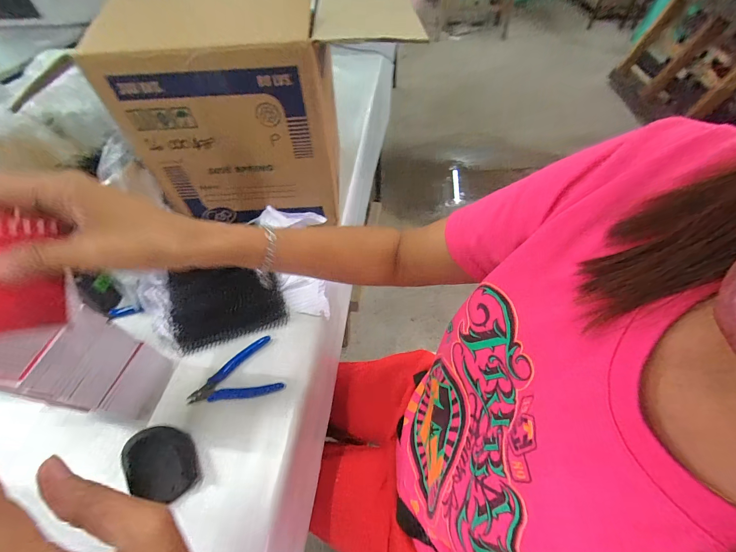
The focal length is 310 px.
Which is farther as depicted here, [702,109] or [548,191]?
[702,109]

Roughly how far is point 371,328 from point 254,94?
1.06m

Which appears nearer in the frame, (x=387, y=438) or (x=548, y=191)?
(x=548, y=191)

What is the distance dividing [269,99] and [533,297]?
1.270 feet

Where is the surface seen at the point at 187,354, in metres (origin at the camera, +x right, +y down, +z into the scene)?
(-0.256, 0.111, 0.438)

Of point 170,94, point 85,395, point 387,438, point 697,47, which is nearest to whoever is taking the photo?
point 85,395

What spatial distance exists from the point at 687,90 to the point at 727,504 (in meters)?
2.40

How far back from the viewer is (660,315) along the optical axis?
0.506 ft

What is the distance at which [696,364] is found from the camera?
141mm

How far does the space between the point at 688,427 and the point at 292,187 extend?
20.05 inches

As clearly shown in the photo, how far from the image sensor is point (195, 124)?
418mm

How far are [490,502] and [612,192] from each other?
222mm

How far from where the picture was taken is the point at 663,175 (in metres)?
0.18

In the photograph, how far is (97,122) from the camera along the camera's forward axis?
0.54m

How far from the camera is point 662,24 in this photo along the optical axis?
61.69 inches

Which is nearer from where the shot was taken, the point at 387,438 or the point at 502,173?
the point at 387,438

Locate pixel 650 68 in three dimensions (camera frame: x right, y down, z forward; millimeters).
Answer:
(1511, -1109, 1658)

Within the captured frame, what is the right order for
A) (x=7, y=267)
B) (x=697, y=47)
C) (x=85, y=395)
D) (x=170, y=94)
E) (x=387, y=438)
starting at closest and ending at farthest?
(x=7, y=267) < (x=85, y=395) < (x=170, y=94) < (x=387, y=438) < (x=697, y=47)

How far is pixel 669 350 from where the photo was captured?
5.85 inches

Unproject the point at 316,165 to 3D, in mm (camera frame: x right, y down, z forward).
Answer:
(-81, -175, 488)

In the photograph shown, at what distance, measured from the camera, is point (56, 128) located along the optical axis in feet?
1.85

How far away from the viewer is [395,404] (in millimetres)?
552

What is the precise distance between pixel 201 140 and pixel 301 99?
6.19 inches
